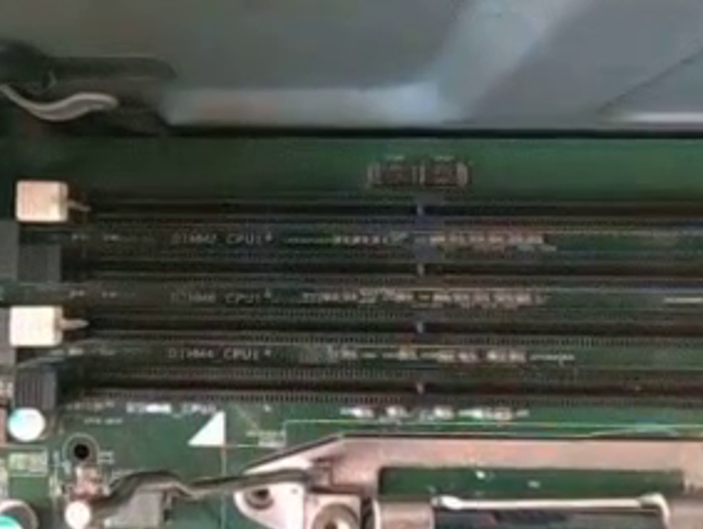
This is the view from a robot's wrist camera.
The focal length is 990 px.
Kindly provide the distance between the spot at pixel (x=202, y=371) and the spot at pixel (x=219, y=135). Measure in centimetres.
4.3 cm
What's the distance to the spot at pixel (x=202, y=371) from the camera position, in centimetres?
17.4 cm
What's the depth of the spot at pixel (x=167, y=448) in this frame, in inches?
6.9 in
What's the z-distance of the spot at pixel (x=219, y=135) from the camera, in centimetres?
17.8 cm
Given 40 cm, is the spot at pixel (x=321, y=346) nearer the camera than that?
yes
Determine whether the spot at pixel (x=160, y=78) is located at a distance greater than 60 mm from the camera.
yes
